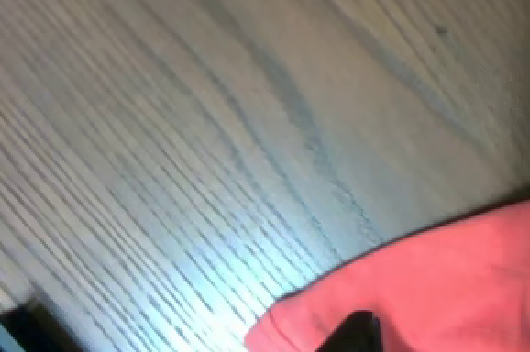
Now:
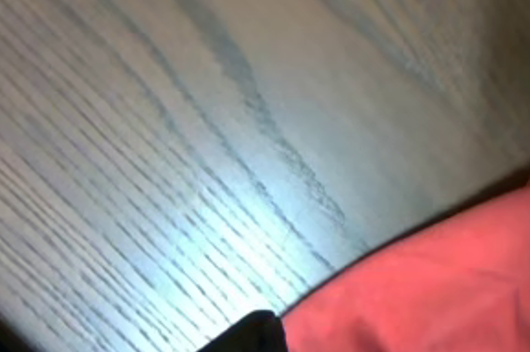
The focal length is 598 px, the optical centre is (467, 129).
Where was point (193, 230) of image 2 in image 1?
[249, 255]
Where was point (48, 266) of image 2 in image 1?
[120, 289]
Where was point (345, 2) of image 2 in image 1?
[396, 62]
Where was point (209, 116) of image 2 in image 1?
[274, 157]
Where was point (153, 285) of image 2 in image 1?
[213, 309]
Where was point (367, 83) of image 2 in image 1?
[413, 131]
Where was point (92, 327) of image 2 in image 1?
[155, 348]
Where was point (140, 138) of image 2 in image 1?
[212, 175]
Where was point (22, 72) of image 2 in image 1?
[117, 115]
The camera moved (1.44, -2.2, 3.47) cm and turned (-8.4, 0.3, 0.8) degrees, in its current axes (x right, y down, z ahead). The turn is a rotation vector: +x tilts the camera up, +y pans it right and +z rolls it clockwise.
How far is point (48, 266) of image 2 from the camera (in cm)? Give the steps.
Same point in image 1: (120, 289)
Lens distortion: too large to triangulate
Depth: about 24.7 cm
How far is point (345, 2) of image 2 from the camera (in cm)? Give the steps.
Same point in image 1: (396, 62)
Lens distortion: small
Without the rotation = (396, 62) rotated by (8.4, -0.3, -0.8) degrees = (389, -28)
Disparity in x = 389 - 345 = 44 px
Pixels from centre = 389 - 467 = -78 px
Depth = (focal length * move right - pixels from centre * move ahead) / disparity = (598 * 1.44 - (-78) * 3.47) / 44 = (861.12 - (-270.66)) / 44 = 1131.78 / 44 = 25.7 cm
